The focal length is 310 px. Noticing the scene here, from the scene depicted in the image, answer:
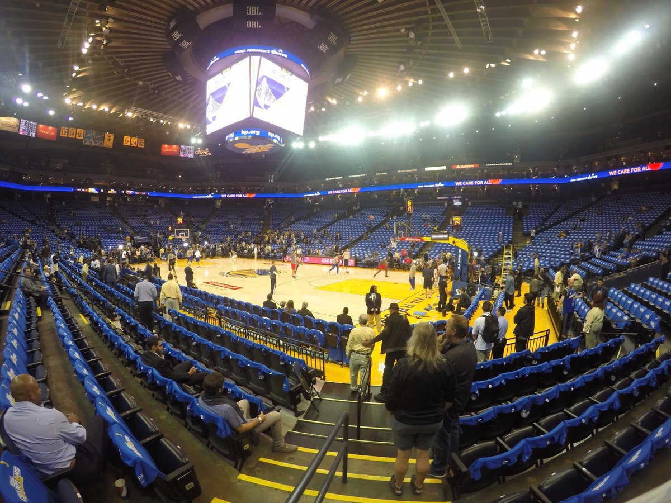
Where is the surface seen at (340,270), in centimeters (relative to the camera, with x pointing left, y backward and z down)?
(-35, -2283, 136)

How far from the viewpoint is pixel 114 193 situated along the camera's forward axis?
38.5 meters

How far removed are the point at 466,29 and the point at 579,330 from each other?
1073 centimetres

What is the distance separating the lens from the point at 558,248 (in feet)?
65.6

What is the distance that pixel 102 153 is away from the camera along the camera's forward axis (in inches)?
1549

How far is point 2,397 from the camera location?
9.14 ft

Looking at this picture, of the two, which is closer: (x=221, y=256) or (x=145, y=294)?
(x=145, y=294)

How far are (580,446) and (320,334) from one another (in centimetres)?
465

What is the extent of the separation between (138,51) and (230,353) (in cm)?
1412

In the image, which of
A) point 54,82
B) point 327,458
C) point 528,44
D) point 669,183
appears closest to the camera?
point 327,458

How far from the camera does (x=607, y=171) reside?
23.5 meters

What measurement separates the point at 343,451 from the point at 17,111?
39280mm

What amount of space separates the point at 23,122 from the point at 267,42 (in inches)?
1150

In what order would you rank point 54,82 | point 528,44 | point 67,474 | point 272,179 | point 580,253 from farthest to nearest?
point 272,179 > point 580,253 > point 54,82 > point 528,44 > point 67,474

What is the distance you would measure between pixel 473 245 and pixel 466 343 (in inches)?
913

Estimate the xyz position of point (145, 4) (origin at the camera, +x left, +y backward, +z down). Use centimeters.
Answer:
(616, -1018, -801)

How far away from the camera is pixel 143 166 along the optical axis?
42.0 m

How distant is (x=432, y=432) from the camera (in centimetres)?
256

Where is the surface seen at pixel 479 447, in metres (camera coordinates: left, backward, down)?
(-1.40, -3.05, 1.91)

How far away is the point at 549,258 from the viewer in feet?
60.7

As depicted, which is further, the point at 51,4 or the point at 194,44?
the point at 194,44

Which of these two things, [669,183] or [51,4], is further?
[669,183]

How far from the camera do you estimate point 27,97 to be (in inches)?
754
